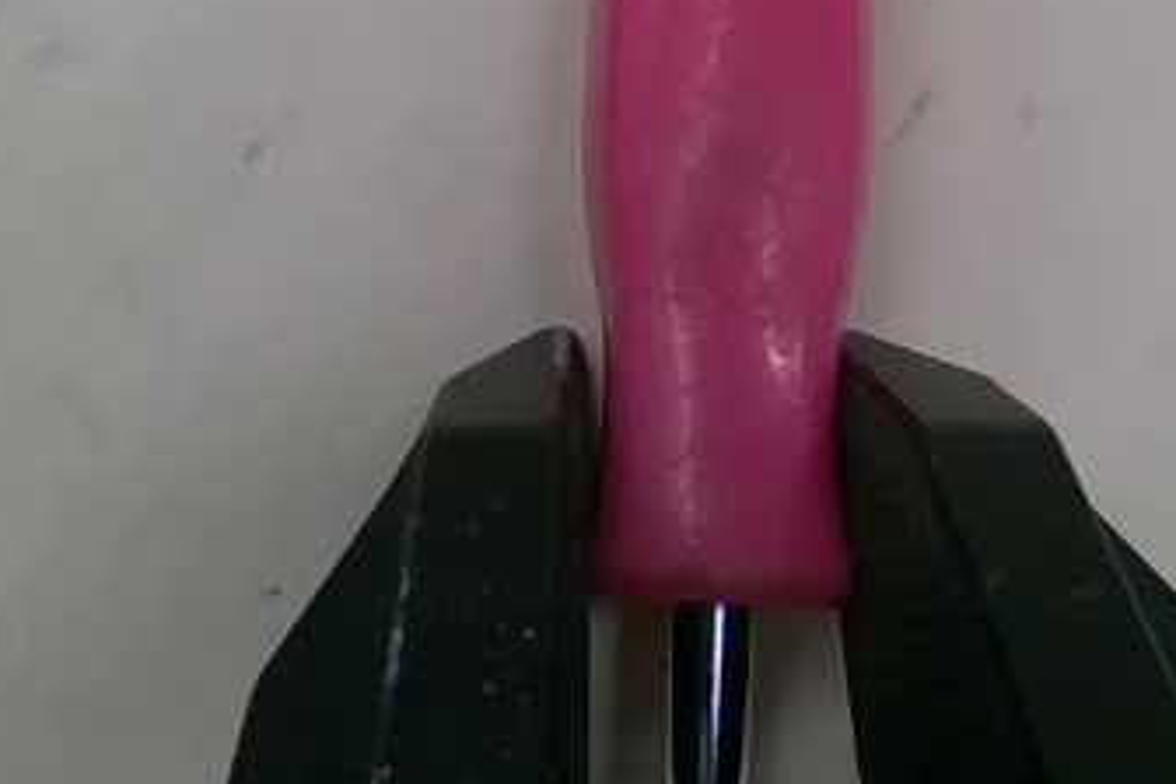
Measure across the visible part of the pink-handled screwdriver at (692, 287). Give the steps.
True size ≈ 1.7 cm
Edges: (598, 285), (843, 292)
Size in the image = √((843 − 598)² + (292 − 285)²) = 245 px
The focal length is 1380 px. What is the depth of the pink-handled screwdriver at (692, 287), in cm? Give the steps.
Depth = focal length × true size ÷ size in the image = 1380 × 1.7 ÷ 245 = 9.6 cm
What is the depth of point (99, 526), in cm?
9.9
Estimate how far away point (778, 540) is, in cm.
8.5
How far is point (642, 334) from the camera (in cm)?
9.0
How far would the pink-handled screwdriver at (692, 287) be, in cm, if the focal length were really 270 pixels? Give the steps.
Depth = focal length × true size ÷ size in the image = 270 × 1.7 ÷ 245 = 1.9 cm
